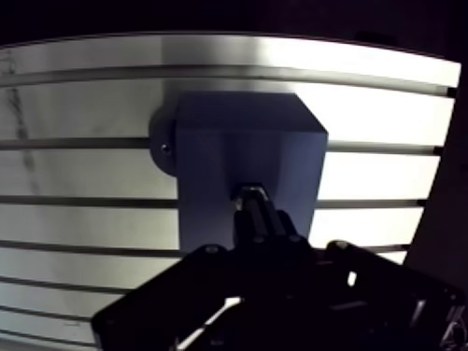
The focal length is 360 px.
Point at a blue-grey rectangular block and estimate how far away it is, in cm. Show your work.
Position in the image: (251, 135)
Edges: (177, 171), (320, 171)
Span in pixels = 320 − 177 = 143 px
True span ≈ 7.3 cm
Distance = focal length × true span / span in pixels = 360 × 7.3 / 143 = 18.4 cm
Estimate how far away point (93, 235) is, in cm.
28.8
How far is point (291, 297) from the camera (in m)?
0.103
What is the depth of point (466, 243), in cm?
152.1
